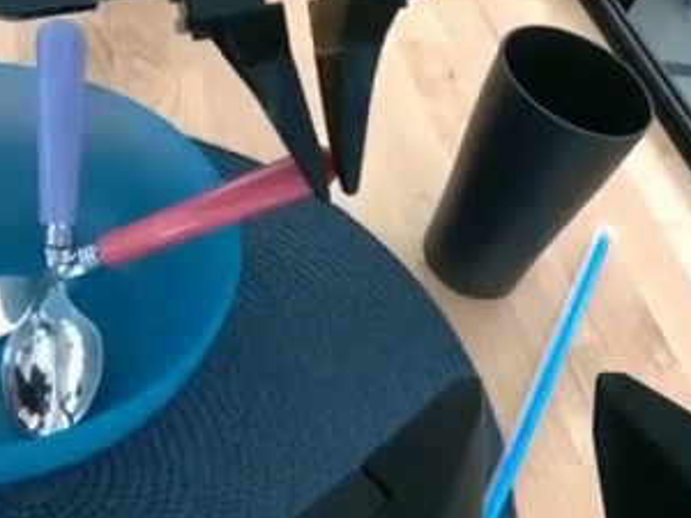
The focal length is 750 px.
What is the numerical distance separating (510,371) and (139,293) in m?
0.180

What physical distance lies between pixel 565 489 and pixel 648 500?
11.07 inches

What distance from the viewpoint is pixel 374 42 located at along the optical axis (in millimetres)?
261

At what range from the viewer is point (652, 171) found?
0.517 meters

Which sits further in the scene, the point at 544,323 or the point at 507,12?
the point at 507,12

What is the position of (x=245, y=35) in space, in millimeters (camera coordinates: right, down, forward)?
(-30, -70, 245)

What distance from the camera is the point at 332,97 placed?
0.271 meters

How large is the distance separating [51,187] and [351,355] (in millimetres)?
153

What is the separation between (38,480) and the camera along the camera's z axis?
0.945 feet

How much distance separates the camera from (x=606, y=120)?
13.70 inches

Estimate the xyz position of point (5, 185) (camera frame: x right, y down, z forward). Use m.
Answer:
(-0.134, -0.029, 0.324)

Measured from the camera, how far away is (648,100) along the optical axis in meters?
0.329

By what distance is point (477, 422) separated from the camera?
8.6 centimetres

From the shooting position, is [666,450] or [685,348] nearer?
[666,450]

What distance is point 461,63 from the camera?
53.4cm

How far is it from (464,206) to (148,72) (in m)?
0.202

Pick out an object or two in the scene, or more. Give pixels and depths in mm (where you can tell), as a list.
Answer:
- purple handle (63, 111)
- black cup (528, 150): 315 mm
- purple-handled spoon (47, 369): 293 mm
- blue straw (540, 397): 363 mm
